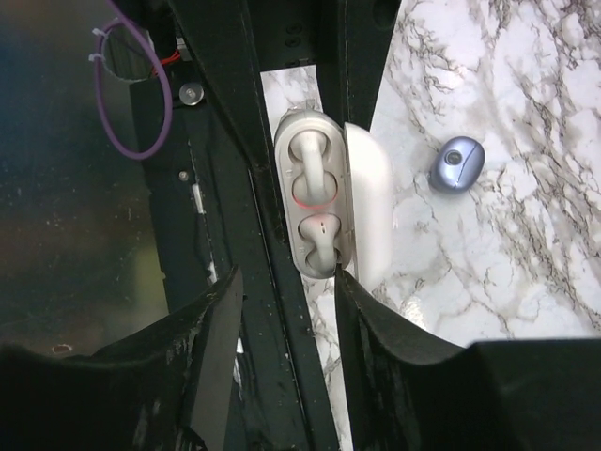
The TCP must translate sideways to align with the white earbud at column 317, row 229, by 0.011 m to the right.
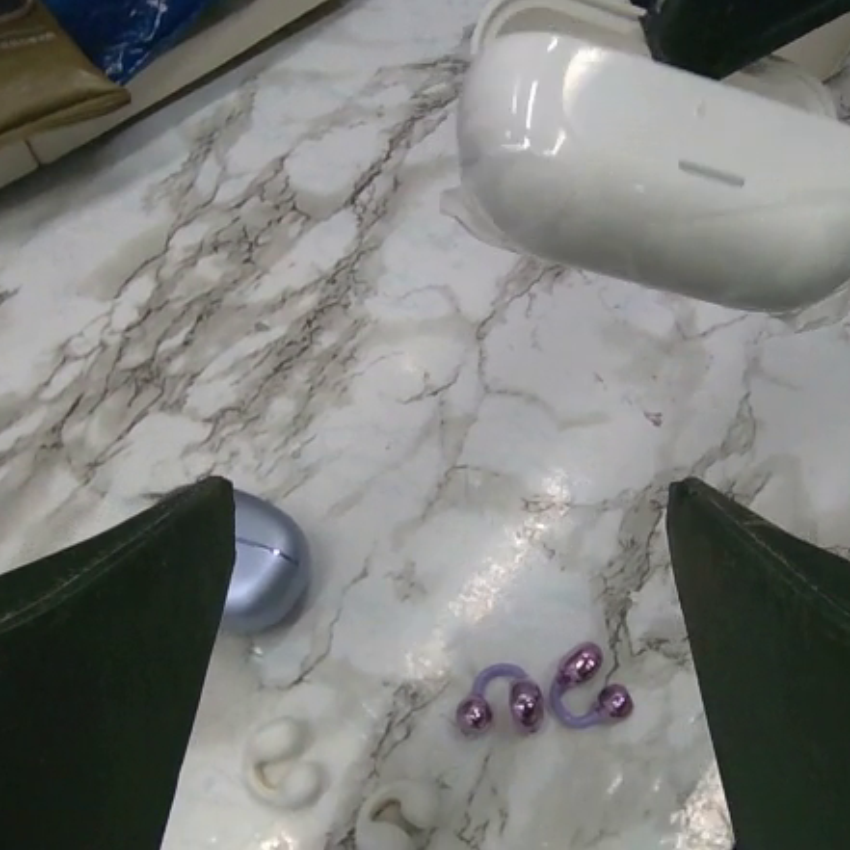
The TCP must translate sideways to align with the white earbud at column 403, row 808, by 0.019 m to the left.
